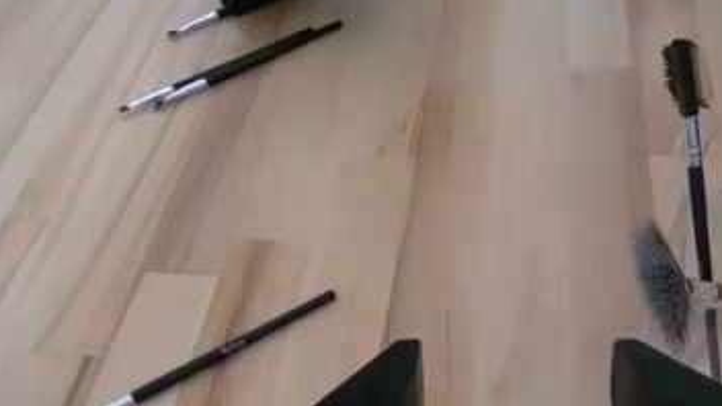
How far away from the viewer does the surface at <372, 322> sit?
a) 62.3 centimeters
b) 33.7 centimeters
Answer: b)
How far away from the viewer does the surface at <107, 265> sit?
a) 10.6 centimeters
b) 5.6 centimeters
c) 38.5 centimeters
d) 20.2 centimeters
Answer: c)
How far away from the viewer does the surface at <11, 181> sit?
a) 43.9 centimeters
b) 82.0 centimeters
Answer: a)
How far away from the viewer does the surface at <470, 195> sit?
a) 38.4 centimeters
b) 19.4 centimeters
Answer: a)
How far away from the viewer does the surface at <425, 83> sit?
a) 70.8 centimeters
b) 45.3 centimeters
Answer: b)
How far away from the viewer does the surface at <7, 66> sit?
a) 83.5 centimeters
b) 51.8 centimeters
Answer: b)
